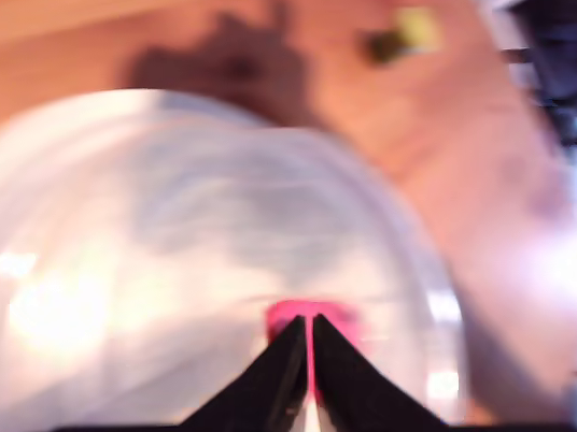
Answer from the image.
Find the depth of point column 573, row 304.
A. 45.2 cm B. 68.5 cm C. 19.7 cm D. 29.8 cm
A. 45.2 cm
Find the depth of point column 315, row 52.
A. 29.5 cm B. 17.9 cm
A. 29.5 cm
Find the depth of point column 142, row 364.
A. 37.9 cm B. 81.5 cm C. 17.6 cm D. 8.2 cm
C. 17.6 cm
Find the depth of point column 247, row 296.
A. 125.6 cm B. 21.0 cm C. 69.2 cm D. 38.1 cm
B. 21.0 cm
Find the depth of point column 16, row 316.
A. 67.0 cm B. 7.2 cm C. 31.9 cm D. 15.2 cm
D. 15.2 cm
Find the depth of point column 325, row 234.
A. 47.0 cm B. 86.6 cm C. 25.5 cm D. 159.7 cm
C. 25.5 cm
